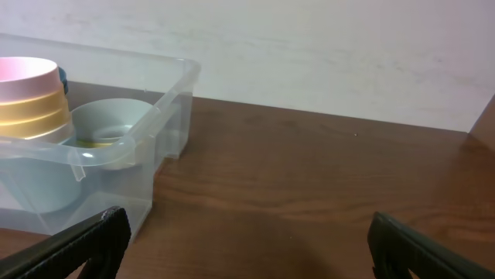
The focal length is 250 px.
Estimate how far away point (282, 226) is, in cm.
30.7
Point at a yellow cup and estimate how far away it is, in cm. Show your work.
Pixel: (21, 111)
Edges: (30, 99), (35, 118)
Span in the image = √((35 - 30)² + (118 - 99)²) = 20 px
Physical span ≈ 1.6 cm
Distance = focal length × physical span / span in the image = 250 × 1.6 / 20 = 20.0 cm
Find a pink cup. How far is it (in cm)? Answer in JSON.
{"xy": [40, 78], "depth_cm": 21.0}
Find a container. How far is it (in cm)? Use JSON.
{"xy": [64, 181], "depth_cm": 19.5}
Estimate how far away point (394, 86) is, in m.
0.573
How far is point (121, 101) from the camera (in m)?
0.389
